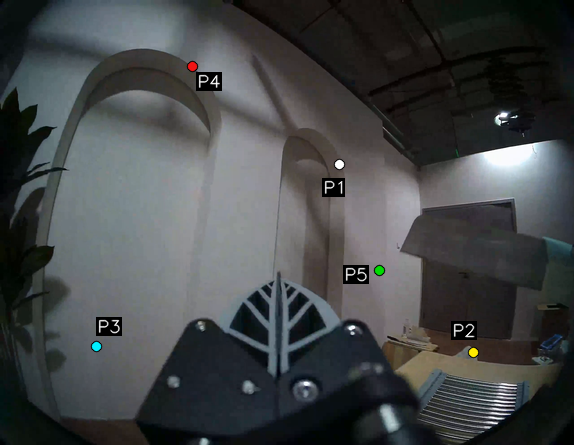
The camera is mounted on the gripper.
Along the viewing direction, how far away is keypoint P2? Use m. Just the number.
1.26
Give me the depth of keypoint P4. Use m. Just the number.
1.24
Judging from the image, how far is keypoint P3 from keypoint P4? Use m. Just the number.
1.72
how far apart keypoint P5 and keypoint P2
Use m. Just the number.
1.21
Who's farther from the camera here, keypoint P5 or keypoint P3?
keypoint P5
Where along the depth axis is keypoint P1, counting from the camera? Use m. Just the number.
2.14
